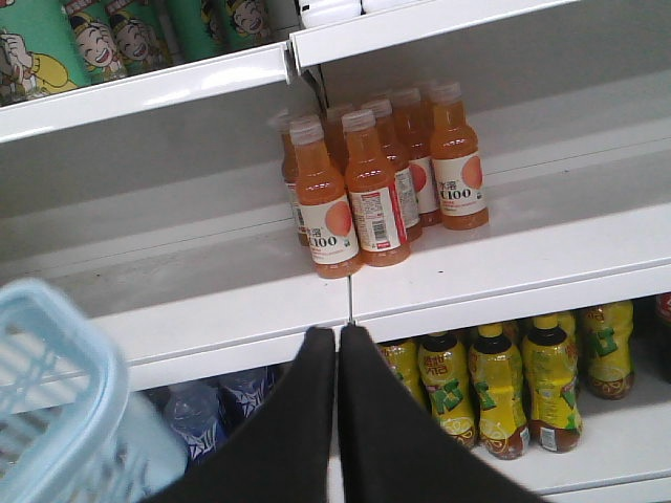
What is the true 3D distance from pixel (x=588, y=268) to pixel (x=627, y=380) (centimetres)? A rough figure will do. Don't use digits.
Thirty centimetres
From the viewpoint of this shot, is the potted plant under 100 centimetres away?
No potted plant visible
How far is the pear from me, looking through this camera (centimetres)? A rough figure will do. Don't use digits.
Not in view
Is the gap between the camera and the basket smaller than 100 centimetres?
Yes
